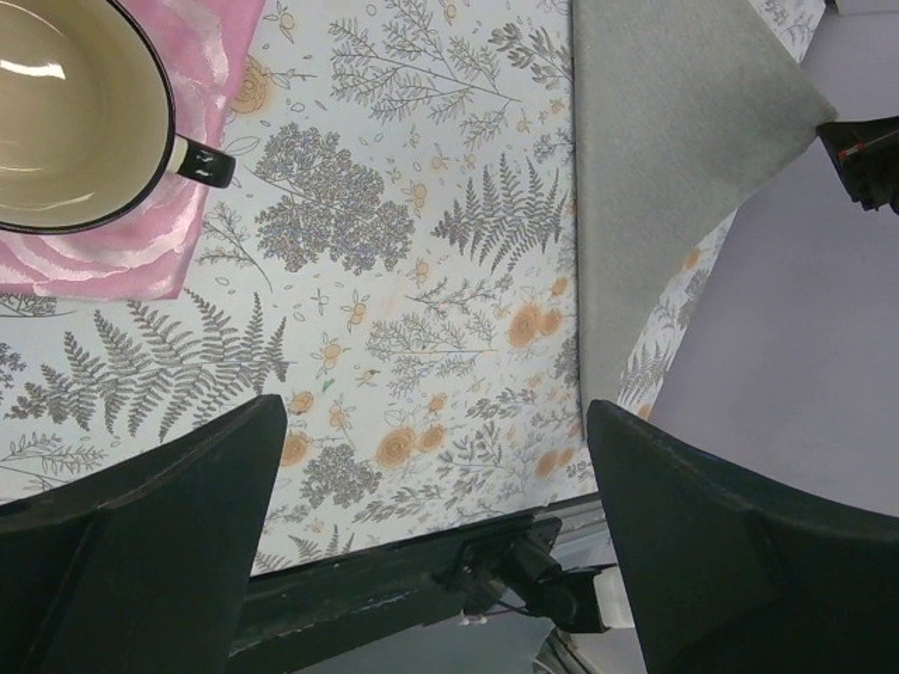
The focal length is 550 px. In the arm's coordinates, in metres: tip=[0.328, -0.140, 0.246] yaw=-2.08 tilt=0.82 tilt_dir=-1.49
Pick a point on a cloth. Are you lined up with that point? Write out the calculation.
Cloth: pixel (135, 259)
Spot straight below the gripper: (174, 242)
Gap right in the picture ≈ -0.020 m
Gap up in the picture ≈ -0.005 m
Picture right, in the arm's axes = (cos(yaw), sin(yaw)) = (cos(-2.08), sin(-2.08)) = (-0.487, -0.873)
Picture up, in the arm's axes = (-sin(yaw), cos(yaw)) = (0.873, -0.487)
Move = gap right × picture right + gap up × picture up = -0.020 × (-0.487, -0.873) + (-0.005) × (0.873, -0.487) = (0.005, 0.020) m
Goal = tip + move = (0.328, -0.140) + (0.005, 0.020) = (0.333, -0.120) m
Length of the move = √(0.005² + 0.020²) = 0.021 m
Lined up (within 0.02 m)? 0.021 ≥ 0.02, so no
